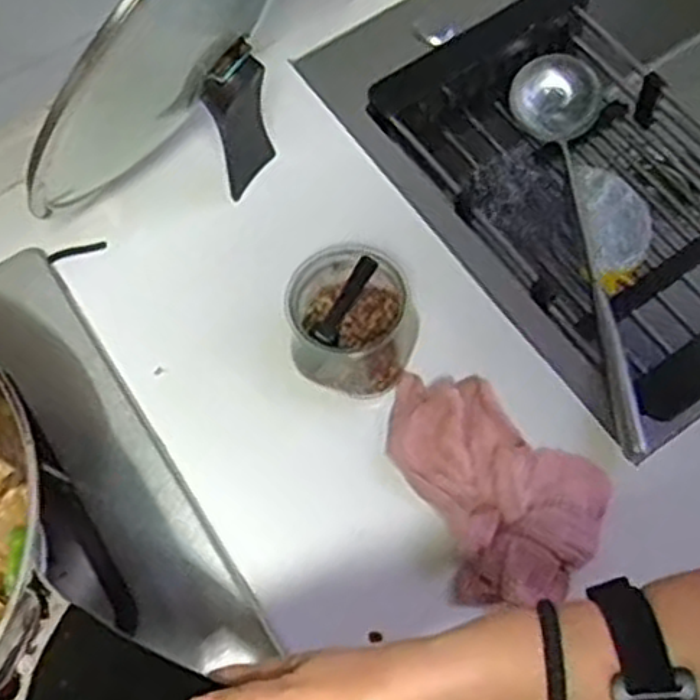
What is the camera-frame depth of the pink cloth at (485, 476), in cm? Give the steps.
Edges: (473, 375), (473, 607)
Real size across the view ≈ 16.1 cm
Apparent size = 607 - 375 = 232 px
Focal length ≈ 900 px
Distance = focal length · real size / apparent size = 900 · 16.1 / 232 = 62.5 cm
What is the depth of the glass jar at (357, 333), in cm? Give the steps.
Edges: (352, 244), (352, 397)
Real size across the view ≈ 11.0 cm
Apparent size = 397 - 244 = 153 px
Distance = focal length · real size / apparent size = 900 · 11.0 / 153 = 64.7 cm
